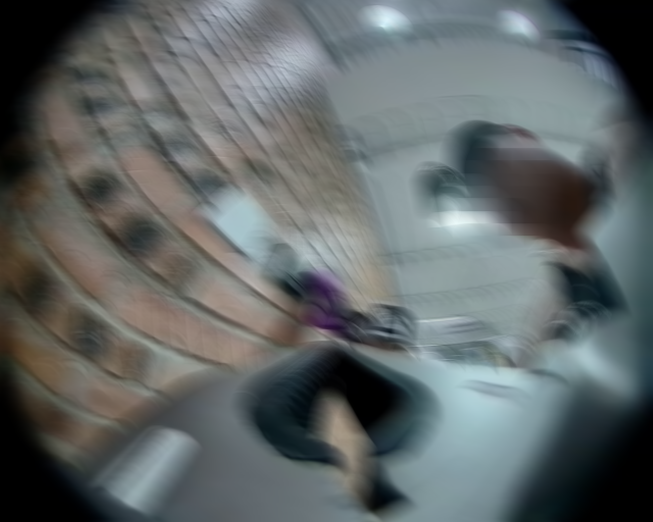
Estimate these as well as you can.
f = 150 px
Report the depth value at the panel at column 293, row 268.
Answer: Approximately 33.6 cm.
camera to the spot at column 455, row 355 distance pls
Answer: Approximately 281.2 cm.
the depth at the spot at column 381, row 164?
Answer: Approximately 114.6 cm.
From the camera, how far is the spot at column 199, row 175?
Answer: Approximately 18.0 cm.
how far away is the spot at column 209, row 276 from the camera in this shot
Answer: Approximately 18.9 cm.
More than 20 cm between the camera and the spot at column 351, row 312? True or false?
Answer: True.
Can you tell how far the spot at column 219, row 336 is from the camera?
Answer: Approximately 18.6 cm.
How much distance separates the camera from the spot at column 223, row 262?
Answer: Approximately 21.1 cm.
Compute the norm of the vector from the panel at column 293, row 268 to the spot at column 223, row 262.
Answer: Approximately 15.1 cm.
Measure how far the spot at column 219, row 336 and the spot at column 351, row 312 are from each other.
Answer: Approximately 24.1 cm.
